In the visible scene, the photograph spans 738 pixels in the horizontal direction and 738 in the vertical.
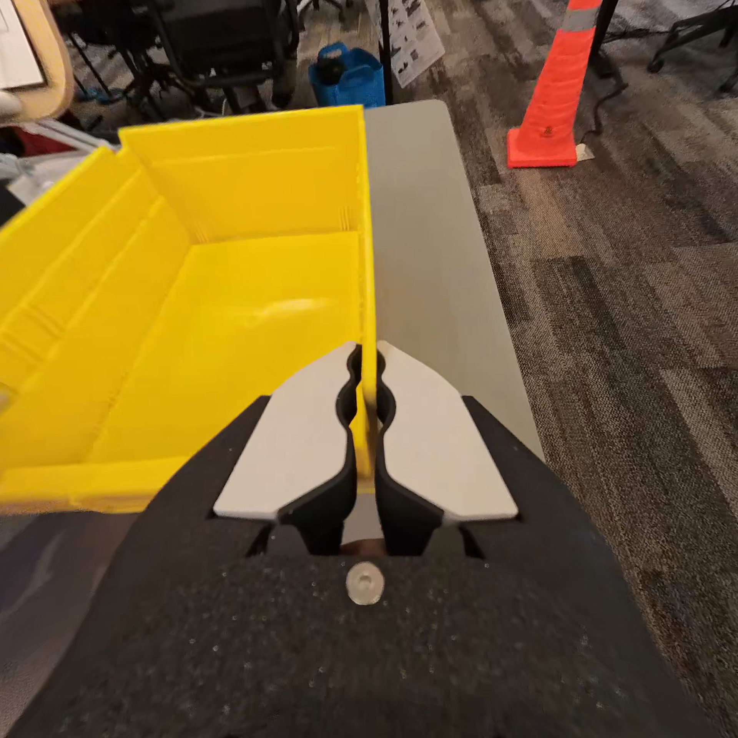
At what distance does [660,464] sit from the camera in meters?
0.801

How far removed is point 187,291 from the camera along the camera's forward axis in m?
0.295

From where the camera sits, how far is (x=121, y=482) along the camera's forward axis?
0.456ft

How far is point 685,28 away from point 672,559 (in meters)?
2.933

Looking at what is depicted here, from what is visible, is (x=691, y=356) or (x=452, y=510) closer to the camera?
(x=452, y=510)

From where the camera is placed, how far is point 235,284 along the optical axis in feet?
0.974

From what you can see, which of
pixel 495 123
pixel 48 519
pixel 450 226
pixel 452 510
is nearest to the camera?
pixel 452 510

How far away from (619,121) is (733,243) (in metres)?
0.915

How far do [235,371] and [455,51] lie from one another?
3.106 m

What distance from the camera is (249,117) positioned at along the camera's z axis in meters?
0.257

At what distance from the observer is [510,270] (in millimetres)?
1173

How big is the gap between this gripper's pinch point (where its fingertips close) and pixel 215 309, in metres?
0.200

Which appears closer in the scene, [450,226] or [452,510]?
[452,510]

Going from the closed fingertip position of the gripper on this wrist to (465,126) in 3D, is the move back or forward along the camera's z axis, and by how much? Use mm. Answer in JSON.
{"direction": "forward", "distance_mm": 1563}

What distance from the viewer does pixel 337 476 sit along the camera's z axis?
7.0 centimetres

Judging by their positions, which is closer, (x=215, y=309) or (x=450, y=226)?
(x=215, y=309)

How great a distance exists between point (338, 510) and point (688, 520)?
106.8 cm

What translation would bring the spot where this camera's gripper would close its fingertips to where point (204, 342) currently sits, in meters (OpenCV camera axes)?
(-0.136, -0.012, 0.115)

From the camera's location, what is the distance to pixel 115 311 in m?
0.236

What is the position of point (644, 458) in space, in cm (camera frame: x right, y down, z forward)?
(72.3, 23.5, 81.1)

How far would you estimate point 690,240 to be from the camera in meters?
1.140

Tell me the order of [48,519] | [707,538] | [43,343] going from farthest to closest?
[707,538] > [48,519] > [43,343]

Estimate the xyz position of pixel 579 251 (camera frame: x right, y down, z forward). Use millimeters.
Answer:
(803, -447, 1179)

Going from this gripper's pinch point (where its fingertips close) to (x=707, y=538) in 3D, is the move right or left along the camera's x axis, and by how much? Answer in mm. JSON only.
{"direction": "right", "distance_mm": 784}

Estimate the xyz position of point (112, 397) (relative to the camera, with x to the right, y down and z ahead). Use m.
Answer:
(-0.189, 0.021, 0.228)

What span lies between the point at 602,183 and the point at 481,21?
2231 millimetres

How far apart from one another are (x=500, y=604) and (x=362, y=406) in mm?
119
